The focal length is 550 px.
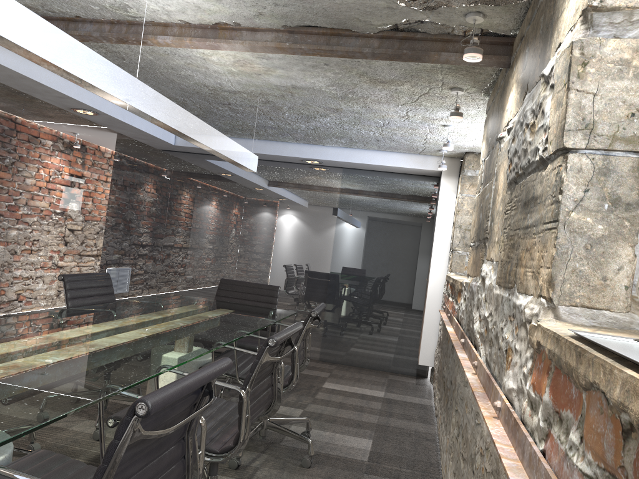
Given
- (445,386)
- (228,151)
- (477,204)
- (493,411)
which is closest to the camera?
(493,411)

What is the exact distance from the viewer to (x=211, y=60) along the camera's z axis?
10.4ft

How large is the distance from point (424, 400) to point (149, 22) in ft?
11.5

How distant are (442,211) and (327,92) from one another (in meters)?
2.08

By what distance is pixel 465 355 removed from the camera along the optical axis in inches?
91.6

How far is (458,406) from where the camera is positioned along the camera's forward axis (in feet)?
8.51

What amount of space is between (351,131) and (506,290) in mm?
3058

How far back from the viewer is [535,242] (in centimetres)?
138

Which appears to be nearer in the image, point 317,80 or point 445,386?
point 317,80

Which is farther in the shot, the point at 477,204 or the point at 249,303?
the point at 249,303

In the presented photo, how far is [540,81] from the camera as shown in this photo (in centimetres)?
165

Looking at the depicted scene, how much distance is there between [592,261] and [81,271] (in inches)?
222

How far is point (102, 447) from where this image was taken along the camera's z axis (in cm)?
162

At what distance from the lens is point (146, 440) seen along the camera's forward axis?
1.25 meters

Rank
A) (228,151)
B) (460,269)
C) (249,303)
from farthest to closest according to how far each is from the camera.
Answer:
(460,269) → (249,303) → (228,151)

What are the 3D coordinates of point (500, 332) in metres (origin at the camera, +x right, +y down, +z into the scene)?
(0.55, 0.29, 1.69)

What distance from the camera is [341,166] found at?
5.65 metres

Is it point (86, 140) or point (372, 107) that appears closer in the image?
point (372, 107)

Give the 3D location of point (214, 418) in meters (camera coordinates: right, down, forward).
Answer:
(-0.42, 0.71, 2.21)

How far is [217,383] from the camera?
1.90 metres

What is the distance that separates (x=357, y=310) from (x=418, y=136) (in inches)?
78.9

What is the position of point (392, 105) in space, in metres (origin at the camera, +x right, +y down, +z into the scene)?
(0.48, -0.88, 3.63)

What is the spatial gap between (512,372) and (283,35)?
6.16 feet
